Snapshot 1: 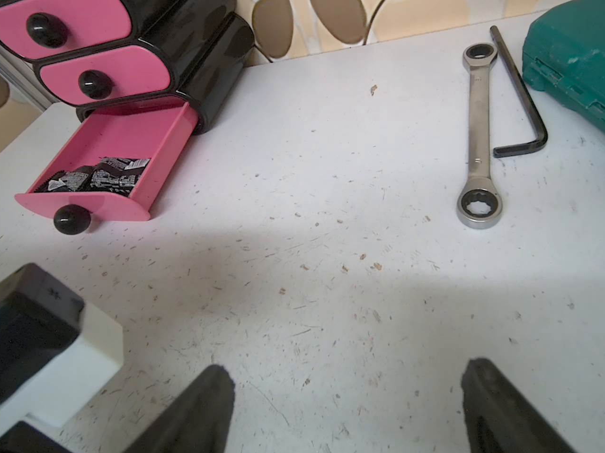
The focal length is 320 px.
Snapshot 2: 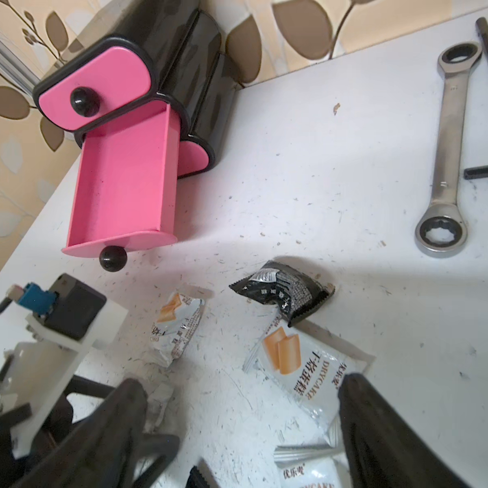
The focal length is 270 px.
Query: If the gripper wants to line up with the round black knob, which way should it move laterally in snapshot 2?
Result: Left.
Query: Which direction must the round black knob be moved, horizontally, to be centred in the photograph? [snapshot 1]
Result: Right.
